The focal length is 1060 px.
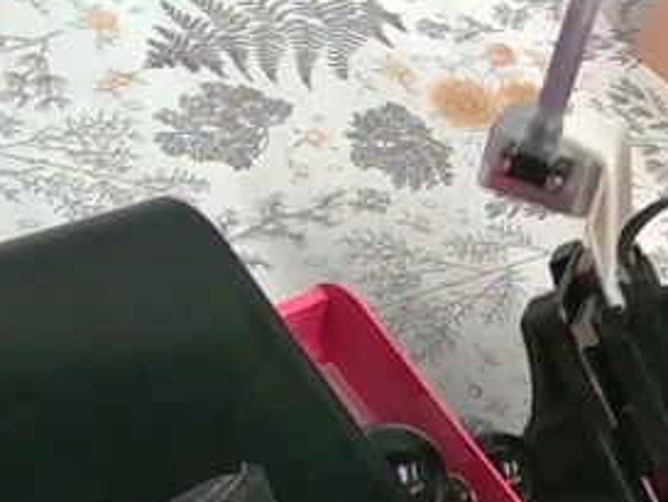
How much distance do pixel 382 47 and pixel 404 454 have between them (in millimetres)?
394

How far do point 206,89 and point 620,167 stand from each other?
276mm

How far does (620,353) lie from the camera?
34.0 centimetres

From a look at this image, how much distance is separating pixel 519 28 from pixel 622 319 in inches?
14.62

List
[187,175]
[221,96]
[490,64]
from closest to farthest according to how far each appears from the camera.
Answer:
1. [187,175]
2. [221,96]
3. [490,64]

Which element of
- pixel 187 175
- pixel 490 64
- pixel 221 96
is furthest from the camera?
pixel 490 64

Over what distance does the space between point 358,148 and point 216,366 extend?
0.333 meters

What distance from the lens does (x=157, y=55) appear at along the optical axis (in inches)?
22.98

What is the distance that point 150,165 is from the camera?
53.6 cm

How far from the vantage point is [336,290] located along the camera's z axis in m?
0.367

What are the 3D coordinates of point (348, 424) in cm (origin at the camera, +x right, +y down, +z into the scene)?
(0.4, 4.1, 24.9)

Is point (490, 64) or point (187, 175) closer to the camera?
point (187, 175)

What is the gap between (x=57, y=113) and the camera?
0.544 metres

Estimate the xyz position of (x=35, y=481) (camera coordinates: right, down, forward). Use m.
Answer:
(-0.059, 0.047, 0.230)

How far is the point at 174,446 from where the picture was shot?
23.9cm

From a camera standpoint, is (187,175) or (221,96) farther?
(221,96)

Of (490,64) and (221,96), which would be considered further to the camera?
(490,64)

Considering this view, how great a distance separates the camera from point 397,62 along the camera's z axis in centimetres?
62.4

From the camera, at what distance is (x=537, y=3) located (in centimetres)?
69.5

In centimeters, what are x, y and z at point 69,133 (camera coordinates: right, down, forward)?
(-11.7, -5.3, 53.8)

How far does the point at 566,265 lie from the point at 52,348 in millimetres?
207

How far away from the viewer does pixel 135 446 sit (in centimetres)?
23.7

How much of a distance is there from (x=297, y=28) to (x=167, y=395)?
0.407 meters
